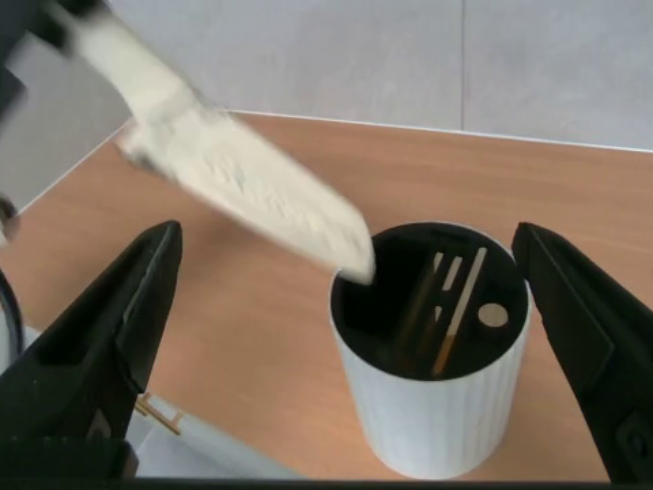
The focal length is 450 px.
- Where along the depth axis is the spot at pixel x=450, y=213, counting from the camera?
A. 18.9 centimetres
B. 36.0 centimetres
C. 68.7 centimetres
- C
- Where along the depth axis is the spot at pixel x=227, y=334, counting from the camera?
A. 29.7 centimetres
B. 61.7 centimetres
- B
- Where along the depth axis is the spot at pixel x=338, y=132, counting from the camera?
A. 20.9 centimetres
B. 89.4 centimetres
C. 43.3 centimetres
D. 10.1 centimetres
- B
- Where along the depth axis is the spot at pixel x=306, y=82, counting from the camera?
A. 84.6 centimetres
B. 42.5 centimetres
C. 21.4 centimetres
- A
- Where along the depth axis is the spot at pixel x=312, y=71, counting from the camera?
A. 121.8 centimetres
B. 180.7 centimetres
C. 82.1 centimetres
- C
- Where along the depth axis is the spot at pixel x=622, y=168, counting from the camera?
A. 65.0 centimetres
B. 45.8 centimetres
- A
